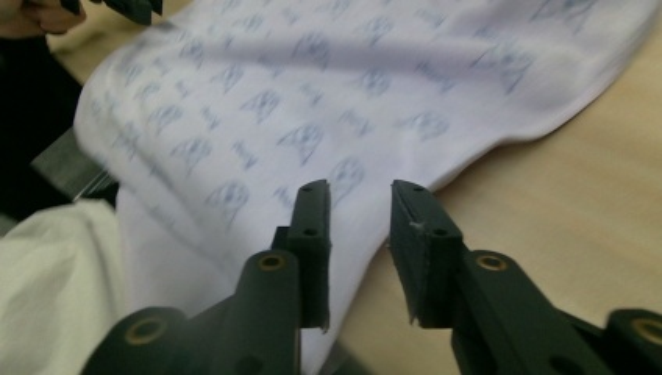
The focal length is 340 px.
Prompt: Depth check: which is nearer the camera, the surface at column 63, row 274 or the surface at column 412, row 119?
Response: the surface at column 412, row 119

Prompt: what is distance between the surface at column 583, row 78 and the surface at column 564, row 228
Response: ~95mm

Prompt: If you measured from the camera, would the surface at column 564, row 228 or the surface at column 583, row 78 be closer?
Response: the surface at column 564, row 228

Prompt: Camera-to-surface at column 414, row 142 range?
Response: ~193mm

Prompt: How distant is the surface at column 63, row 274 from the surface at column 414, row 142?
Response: ~268mm

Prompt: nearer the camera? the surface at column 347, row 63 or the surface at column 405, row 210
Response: the surface at column 405, row 210

